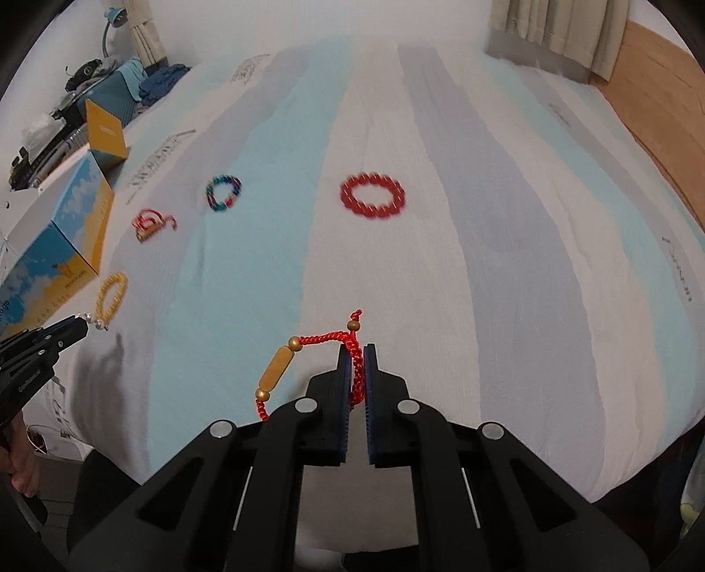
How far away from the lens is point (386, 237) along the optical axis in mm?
266

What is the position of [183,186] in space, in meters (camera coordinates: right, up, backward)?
(-0.271, 0.153, -0.331)

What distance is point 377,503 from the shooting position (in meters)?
0.149

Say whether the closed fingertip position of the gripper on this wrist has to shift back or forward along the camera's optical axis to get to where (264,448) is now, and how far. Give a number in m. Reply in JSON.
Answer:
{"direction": "back", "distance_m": 0.075}

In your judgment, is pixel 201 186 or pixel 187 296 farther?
pixel 201 186

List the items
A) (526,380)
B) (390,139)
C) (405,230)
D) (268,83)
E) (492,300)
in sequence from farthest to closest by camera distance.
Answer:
(268,83) > (390,139) > (405,230) > (492,300) > (526,380)

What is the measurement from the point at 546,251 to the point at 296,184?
12.23 inches

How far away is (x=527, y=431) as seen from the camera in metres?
0.168

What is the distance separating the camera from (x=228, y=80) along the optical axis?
2.113ft

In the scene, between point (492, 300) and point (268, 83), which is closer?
point (492, 300)

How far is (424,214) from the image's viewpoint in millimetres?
282

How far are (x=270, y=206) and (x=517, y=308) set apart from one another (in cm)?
28.6

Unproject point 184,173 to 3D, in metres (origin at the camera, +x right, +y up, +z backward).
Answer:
(-0.289, 0.187, -0.352)

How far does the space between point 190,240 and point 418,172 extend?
296mm

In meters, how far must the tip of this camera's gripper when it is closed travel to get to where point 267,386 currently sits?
0.054

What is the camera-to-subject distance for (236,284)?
0.241 metres

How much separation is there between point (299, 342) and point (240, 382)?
10.1 centimetres

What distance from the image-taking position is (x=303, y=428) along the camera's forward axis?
0.219ft

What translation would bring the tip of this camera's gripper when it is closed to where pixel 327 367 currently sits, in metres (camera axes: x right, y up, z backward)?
(-0.026, -0.026, -0.073)

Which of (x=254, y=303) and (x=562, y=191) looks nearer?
(x=254, y=303)

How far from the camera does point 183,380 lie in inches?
7.58

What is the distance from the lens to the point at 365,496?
15.2 cm

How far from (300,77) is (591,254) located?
0.796 m

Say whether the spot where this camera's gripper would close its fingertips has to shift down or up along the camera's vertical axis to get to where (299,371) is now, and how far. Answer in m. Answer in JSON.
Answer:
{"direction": "down", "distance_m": 0.030}

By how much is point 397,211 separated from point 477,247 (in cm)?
9.4

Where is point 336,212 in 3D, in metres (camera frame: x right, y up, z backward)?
(-0.025, 0.080, -0.285)

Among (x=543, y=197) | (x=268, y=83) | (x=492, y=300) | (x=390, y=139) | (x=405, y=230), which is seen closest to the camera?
(x=492, y=300)
